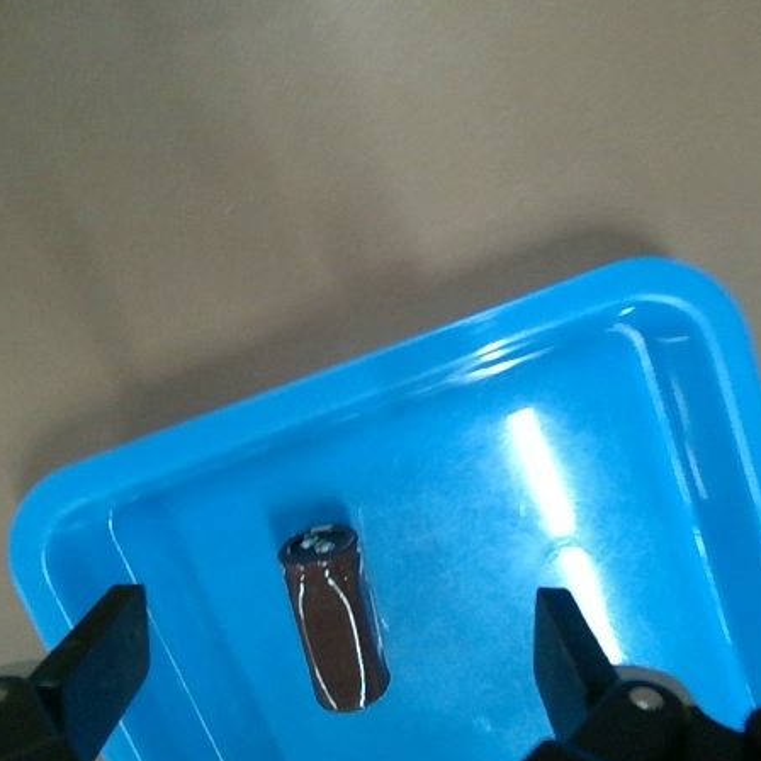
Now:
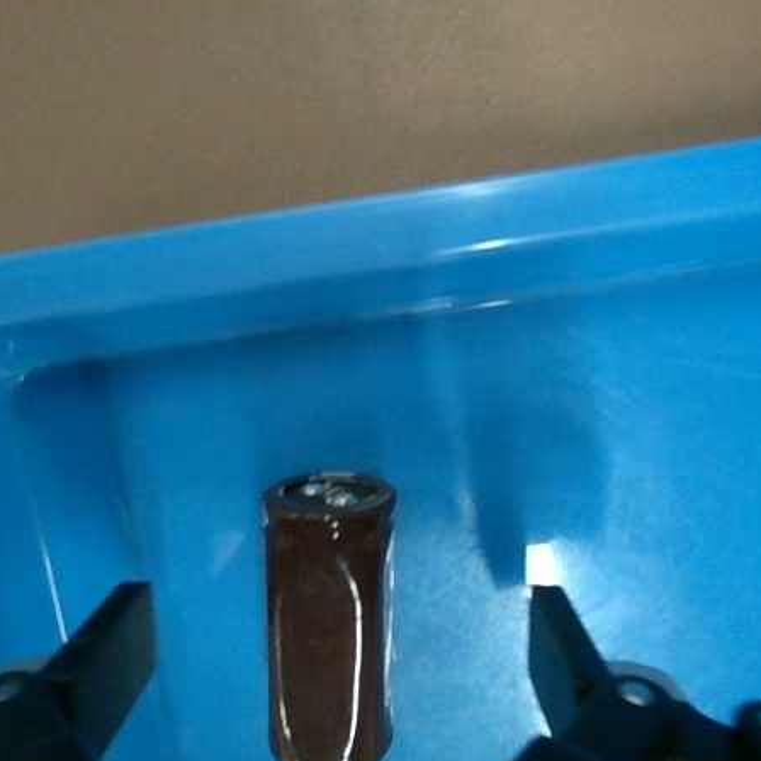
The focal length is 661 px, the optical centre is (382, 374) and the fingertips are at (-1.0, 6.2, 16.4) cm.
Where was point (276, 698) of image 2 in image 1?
[313, 669]
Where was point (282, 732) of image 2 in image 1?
[321, 687]
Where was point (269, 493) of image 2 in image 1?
[282, 552]
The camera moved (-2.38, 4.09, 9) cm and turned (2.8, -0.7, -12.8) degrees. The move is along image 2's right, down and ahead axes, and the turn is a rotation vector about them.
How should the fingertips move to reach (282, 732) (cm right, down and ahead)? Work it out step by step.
Match in image 1: (321, 687)
Lens distortion: small, but the parallax is too slight for a reliable depth
Depth by eye ≈ 14.5 cm
Right of the camera = (x − centre x) × depth / focal length = (282 − 382) × 14.5 / 661 = -2.2 cm
Down from the camera = (y − centre y) × depth / focal length = (732 − 374) × 14.5 / 661 = 7.9 cm
From the fingertips = (right, down, depth) − fingertips = (-2.2, 7.9, 14.5) − (-1.0, 6.2, 16.4) = (-1.2, 1.7, -1.9) cm
Is that point where the fingertips would close? maybe
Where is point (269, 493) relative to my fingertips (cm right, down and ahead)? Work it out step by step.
Match in image 1: (282, 552)
Lens distortion: small
Without the rotation = (282, 552) rotated by (-2.8, 0.7, 12.8) degrees = (248, 560)
Parallax in y = 560 − 493 = 67 px
Pixels from centre = 560 − 374 = 186 px
Depth = (focal length × move down − pixels from centre × move ahead) / parallax = (661 × 4.09 − 186 × 9) / 67 = (2703.49 − 1674) / 67 = 1029.49 / 67 = 15.4 cm
Right of the camera = (x − centre x) × depth / focal length = (269 − 382) × 15.4 / 661 = -2.6 cm
Down from the camera = (y − centre y) × depth / focal length = (493 − 374) × 15.4 / 661 = 2.8 cm
From the fingertips = (right, down, depth) − fingertips = (-2.6, 2.8, 15.4) − (-1.0, 6.2, 16.4) = (-1.6, -3.4, -1.0) cm
Is that point where the fingertips would close? no
